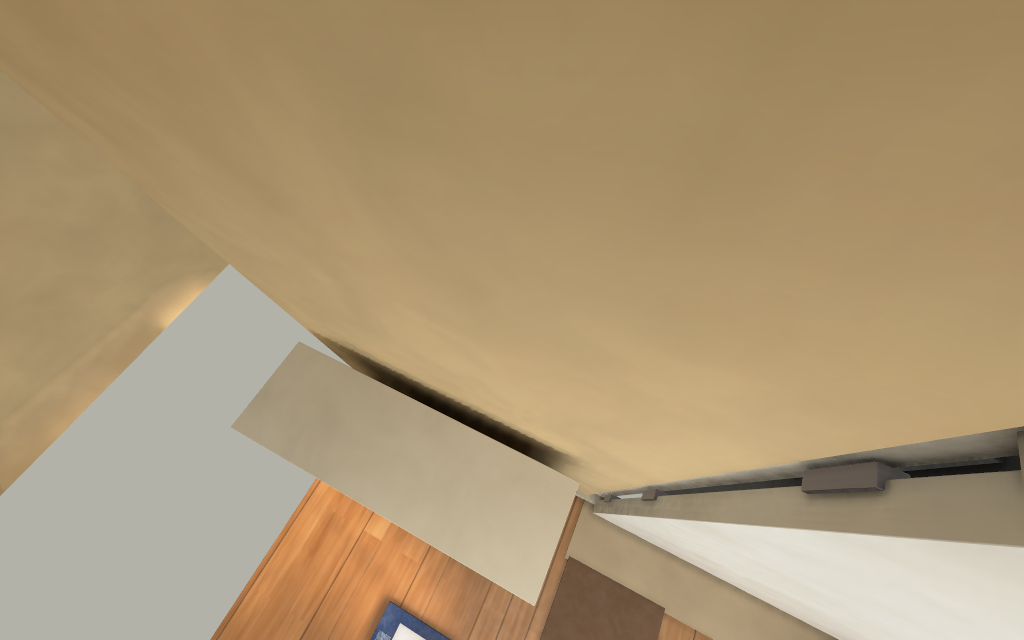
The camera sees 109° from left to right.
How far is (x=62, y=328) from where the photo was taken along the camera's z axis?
218.9cm

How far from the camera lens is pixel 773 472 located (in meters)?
0.689

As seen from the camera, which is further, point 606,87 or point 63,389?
point 63,389

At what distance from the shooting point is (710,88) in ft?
0.657

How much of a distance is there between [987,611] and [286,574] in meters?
2.629

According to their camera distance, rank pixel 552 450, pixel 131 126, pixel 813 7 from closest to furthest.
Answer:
pixel 813 7
pixel 131 126
pixel 552 450

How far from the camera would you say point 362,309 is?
0.909m

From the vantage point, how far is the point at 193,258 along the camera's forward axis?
270.8cm

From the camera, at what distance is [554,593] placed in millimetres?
1992

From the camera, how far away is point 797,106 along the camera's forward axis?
19.0 centimetres

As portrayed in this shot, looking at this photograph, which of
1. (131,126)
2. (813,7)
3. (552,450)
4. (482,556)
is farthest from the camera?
(552,450)

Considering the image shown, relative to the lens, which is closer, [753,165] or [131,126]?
[753,165]

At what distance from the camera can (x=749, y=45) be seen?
0.178 m

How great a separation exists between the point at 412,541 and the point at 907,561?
216.3 cm

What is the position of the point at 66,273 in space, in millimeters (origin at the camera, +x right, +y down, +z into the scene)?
(-2531, -264, 2112)

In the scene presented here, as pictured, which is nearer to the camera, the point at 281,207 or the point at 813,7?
the point at 813,7

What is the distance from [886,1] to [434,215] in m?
0.363

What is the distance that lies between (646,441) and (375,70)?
0.765 m

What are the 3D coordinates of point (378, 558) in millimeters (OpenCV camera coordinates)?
(-744, 1329, 2070)

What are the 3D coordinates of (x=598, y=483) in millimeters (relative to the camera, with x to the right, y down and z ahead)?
(362, 684, 1554)

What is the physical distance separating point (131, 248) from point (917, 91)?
11.141 feet

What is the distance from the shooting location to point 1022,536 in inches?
12.90

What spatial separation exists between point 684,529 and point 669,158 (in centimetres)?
120.6
